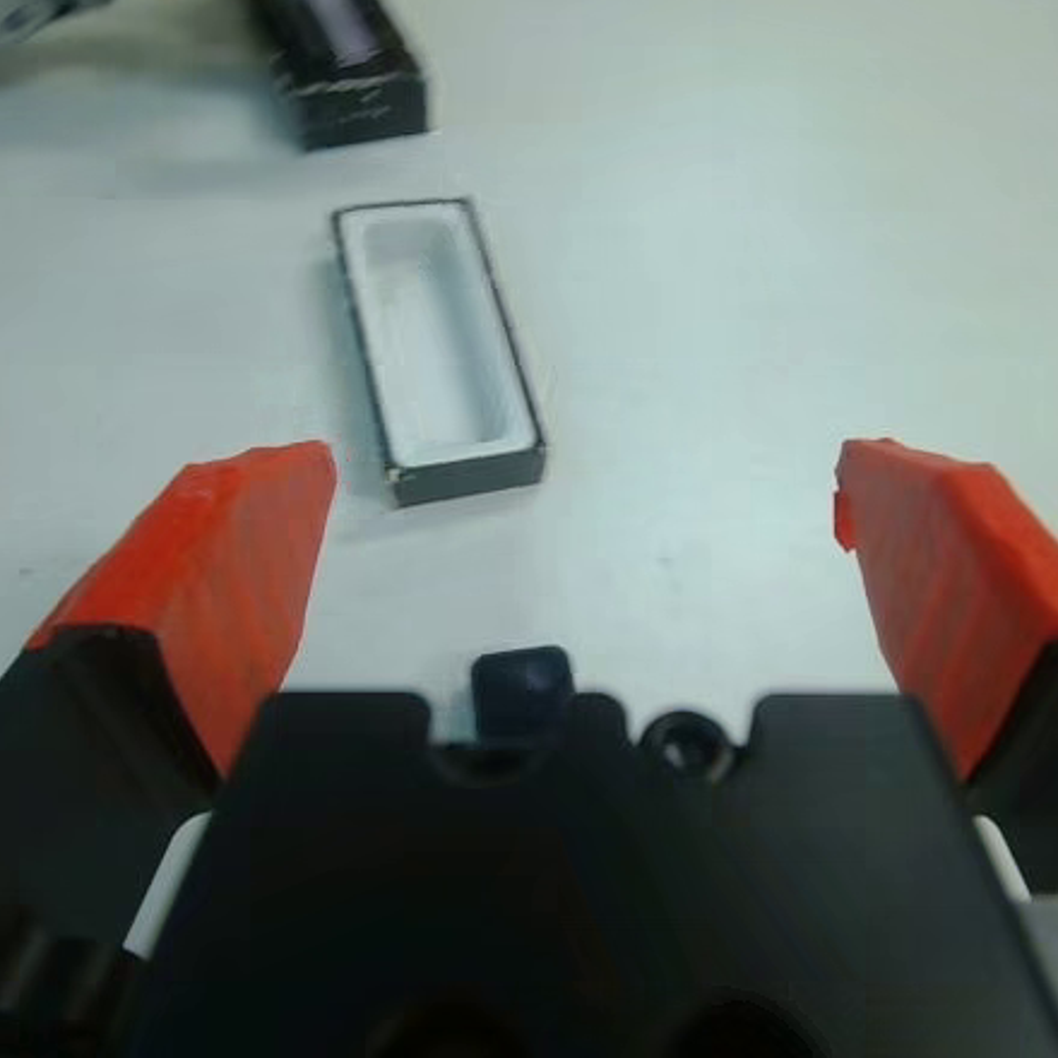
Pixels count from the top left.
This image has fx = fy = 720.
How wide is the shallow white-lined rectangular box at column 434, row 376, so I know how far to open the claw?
The estimated width of the shallow white-lined rectangular box at column 434, row 376 is 1.8 in.
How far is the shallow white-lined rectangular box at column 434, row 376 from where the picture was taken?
The distance from the camera to the shallow white-lined rectangular box at column 434, row 376 is 9.4 in.
